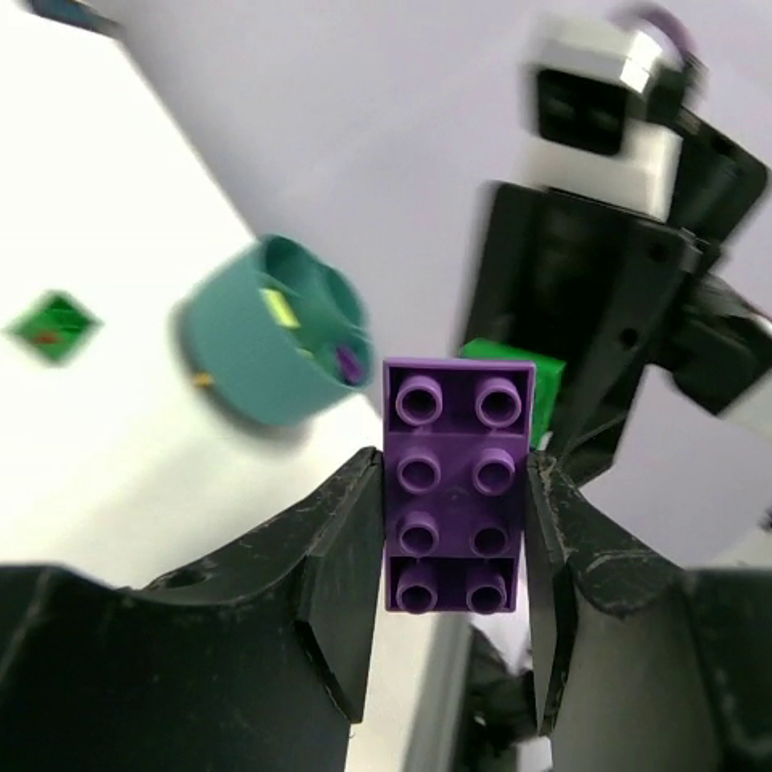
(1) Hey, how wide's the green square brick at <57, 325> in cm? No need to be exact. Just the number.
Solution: 4
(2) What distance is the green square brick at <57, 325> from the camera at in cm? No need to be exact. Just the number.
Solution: 38
